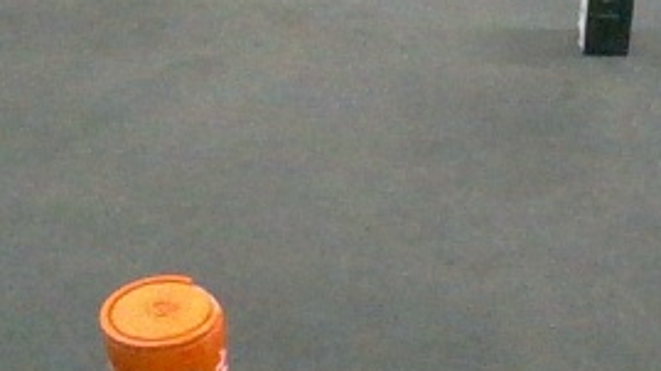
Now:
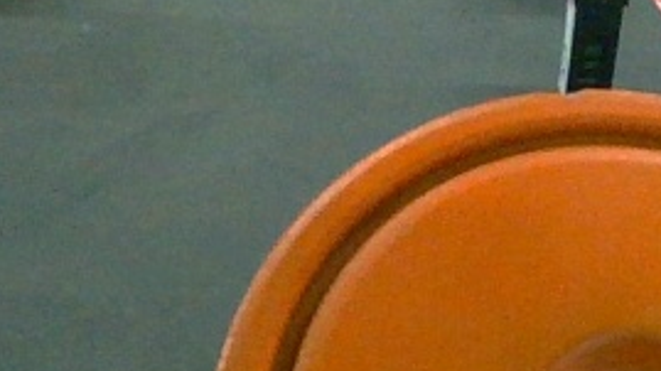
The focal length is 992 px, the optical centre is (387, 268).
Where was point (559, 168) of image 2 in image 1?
moved
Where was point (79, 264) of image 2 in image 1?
[97, 181]
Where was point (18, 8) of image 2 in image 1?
out of view
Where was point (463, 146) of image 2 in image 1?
moved
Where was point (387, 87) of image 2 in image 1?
[407, 31]
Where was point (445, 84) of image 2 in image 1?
[466, 28]
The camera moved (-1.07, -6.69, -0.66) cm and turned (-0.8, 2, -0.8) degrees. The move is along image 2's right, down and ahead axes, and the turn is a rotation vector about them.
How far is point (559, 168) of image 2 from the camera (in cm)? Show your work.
Same point in image 1: it moved, so can't triangulate
Depth by eye ≈ 6.8 cm
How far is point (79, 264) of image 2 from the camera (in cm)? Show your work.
Same point in image 1: (97, 181)
Lens distortion: small
Corrected for the turn = (97, 181) rotated by (0.8, -2, 0.8) degrees = (60, 162)
Shift in y = 162 − 264 = -102 px
Pixels from centre = 162 − 268 = -106 px
Depth = (focal length × move down − pixels from centre × move ahead) / shift = (992 × (-6.69) − (-106) × (-0.66)) / (-102) = (-6636.48 − 69.96) / (-102) = -6706.44 / (-102) = 65.7 cm
